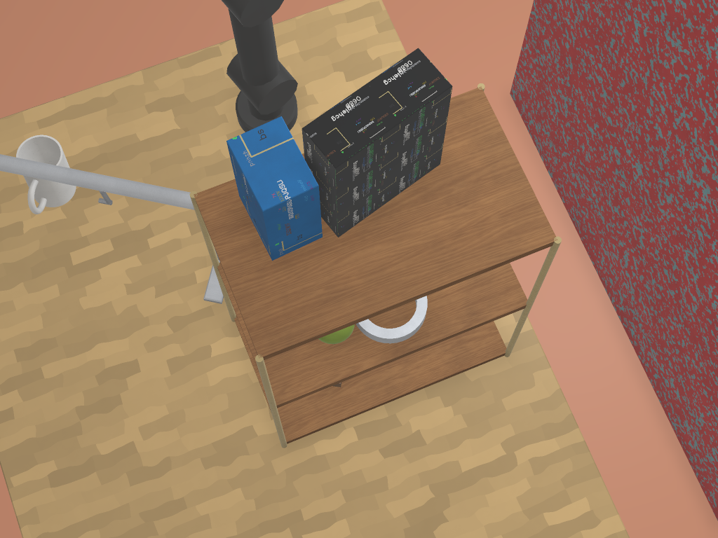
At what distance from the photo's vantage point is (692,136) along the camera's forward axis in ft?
6.57

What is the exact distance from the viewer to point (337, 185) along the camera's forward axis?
4.361 ft

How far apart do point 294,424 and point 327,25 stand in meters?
0.72

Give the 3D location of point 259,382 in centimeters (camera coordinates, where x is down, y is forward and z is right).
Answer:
(18.0, 194.4, -15.7)

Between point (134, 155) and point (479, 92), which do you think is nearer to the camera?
point (479, 92)

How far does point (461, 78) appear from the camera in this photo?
2895 mm

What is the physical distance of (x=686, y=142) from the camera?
6.663ft

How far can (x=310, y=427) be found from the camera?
1920 millimetres

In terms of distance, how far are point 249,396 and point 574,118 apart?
0.98 m

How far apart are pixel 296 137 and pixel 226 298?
364 mm

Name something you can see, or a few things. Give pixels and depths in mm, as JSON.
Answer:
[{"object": "mug", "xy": [43, 187], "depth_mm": 1888}]

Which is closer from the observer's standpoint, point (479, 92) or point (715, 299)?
point (479, 92)

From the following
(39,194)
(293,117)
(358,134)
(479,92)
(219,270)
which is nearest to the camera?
(358,134)

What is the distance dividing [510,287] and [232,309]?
46.3 centimetres

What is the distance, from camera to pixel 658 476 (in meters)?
2.59

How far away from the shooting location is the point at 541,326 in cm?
269.6

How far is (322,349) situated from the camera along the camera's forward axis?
5.570 ft

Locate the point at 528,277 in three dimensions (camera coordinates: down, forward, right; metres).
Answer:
(0.019, 2.733, 0.376)
